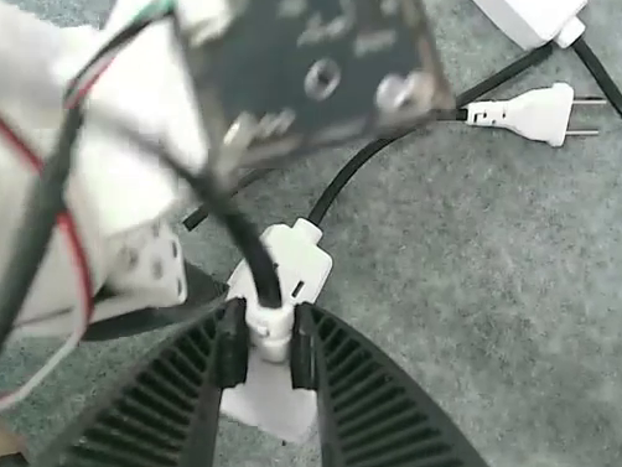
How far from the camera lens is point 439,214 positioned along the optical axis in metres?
0.235

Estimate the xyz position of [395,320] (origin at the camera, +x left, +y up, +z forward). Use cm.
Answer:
(-3.5, -3.5, 22.8)

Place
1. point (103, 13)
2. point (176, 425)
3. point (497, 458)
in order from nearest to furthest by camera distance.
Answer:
1. point (176, 425)
2. point (497, 458)
3. point (103, 13)

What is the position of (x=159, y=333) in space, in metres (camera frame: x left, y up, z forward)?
(0.061, -0.041, 0.227)

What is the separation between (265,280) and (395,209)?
117 millimetres

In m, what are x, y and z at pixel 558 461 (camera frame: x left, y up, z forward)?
(-0.097, -0.089, 0.220)

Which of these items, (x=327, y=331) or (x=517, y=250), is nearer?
(x=327, y=331)

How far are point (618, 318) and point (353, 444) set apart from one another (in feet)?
0.597

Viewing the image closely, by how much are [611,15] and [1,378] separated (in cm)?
30.3

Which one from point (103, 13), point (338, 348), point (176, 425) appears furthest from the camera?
point (103, 13)

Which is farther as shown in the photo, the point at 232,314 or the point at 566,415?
the point at 566,415

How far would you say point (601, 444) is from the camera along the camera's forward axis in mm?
221

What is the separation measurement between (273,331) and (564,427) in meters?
0.155

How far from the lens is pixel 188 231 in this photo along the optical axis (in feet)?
0.765

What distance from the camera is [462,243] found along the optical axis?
0.765 ft

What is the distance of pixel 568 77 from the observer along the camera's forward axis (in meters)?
0.245

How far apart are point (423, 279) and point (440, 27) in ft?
0.368

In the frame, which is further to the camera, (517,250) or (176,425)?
(517,250)

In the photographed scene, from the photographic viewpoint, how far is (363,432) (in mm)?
92

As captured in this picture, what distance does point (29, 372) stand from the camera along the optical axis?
0.224m

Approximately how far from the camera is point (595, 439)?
0.221 m

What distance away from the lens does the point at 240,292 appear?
0.490ft

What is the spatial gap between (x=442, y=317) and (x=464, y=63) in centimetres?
11.1
